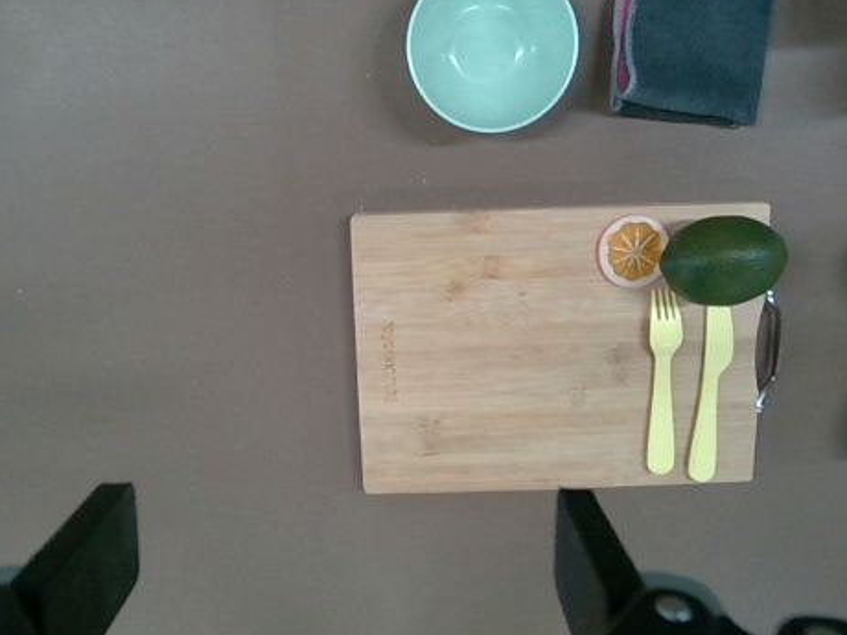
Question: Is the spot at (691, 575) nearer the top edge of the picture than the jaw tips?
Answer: No.

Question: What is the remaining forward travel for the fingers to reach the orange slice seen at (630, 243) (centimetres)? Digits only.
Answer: 39.5

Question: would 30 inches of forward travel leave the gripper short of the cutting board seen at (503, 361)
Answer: No.

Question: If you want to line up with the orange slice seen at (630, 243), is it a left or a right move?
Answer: right

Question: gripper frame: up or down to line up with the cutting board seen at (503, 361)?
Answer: down

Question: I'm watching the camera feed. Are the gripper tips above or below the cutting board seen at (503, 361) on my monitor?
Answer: Below.

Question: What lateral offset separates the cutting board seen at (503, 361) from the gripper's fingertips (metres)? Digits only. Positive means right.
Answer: 0.099

